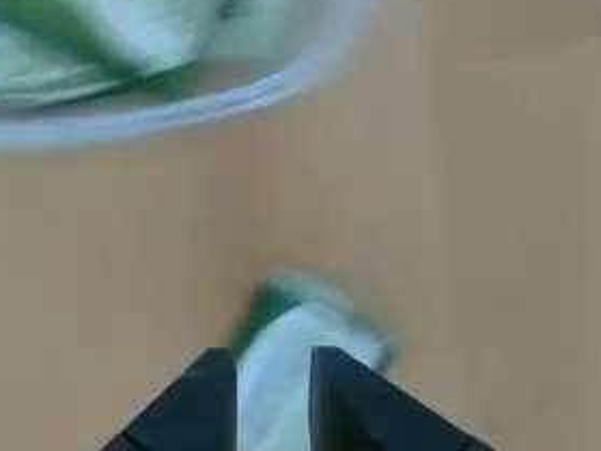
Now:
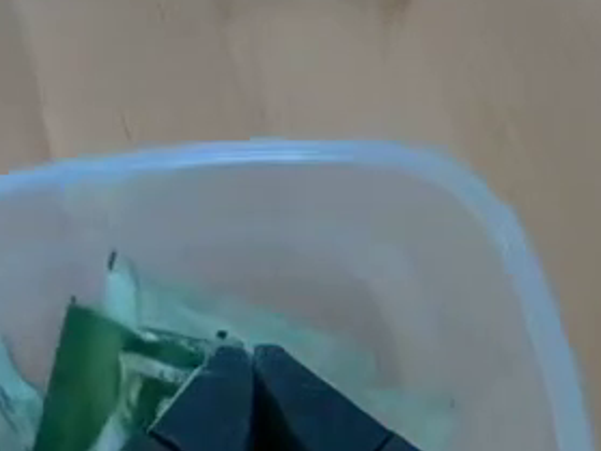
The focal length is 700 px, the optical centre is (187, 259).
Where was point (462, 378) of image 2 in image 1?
out of view
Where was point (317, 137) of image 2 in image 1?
out of view
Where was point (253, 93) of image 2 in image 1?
out of view
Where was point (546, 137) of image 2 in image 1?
out of view
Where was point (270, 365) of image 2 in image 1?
on the gripper
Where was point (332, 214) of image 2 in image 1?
out of view
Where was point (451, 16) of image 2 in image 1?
out of view
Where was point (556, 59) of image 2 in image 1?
out of view
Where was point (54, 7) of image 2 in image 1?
out of view
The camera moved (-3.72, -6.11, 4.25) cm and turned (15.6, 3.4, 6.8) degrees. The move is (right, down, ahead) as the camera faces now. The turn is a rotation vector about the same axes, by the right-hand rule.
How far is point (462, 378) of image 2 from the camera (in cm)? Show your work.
Same point in image 1: out of view, so can't triangulate
Depth by eye ≈ 15.4 cm
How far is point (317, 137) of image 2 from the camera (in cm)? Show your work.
Same point in image 1: out of view, so can't triangulate
Depth by eye ≈ 16.6 cm
